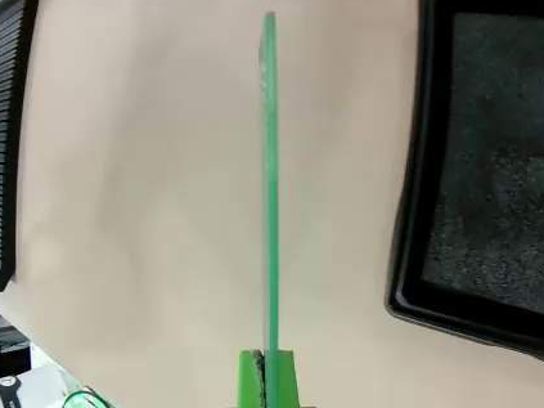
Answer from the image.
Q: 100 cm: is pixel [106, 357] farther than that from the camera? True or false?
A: False.
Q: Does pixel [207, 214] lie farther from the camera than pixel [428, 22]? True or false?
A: True.
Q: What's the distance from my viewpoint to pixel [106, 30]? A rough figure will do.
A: 47 cm.
